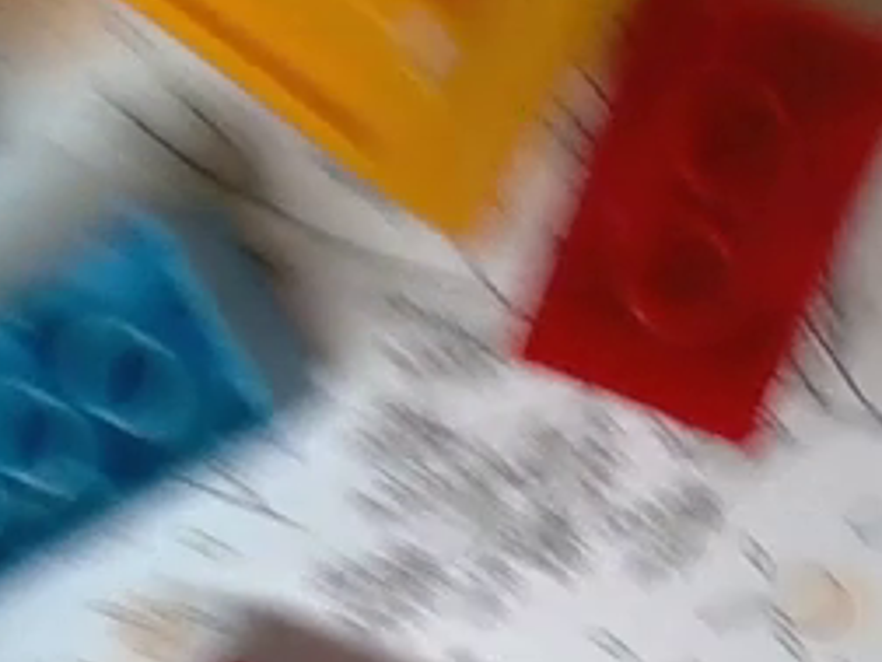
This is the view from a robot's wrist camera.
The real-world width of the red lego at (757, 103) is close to 3cm.
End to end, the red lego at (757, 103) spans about 5cm.
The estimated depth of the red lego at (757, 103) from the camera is 15cm.
